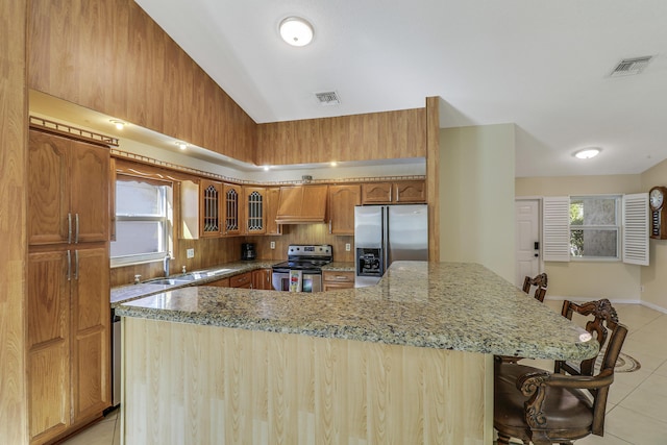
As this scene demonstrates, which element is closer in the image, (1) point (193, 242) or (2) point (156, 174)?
(2) point (156, 174)

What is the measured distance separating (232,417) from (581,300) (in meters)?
6.68

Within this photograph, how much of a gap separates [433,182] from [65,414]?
379 cm

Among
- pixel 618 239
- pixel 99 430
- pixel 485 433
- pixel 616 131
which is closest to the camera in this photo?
pixel 485 433

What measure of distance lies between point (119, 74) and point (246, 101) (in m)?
1.59

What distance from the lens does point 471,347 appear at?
3.08 ft

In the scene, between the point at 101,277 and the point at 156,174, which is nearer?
the point at 101,277

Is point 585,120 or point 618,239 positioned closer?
point 585,120

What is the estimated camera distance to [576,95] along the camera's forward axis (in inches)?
130

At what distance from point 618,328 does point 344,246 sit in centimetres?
367

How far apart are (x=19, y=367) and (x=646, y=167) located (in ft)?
26.6

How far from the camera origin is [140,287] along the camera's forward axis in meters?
3.04

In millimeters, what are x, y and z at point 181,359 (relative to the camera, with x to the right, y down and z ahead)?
(-660, 594, 1319)

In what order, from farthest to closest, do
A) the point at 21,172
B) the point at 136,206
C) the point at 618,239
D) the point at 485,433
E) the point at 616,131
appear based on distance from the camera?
the point at 618,239 > the point at 616,131 > the point at 136,206 > the point at 21,172 > the point at 485,433

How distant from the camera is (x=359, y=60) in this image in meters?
3.07

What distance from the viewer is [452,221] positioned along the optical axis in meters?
4.04

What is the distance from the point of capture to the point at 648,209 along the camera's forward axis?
16.8 ft

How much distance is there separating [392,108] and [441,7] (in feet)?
4.43

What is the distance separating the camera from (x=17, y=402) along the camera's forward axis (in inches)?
62.7

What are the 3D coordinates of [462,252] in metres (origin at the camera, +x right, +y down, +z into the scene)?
(1.70, 0.40, 4.01)

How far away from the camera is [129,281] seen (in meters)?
3.18

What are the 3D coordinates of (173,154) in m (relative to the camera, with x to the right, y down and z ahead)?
(-1.91, -0.81, 3.61)

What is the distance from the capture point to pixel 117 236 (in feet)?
10.2
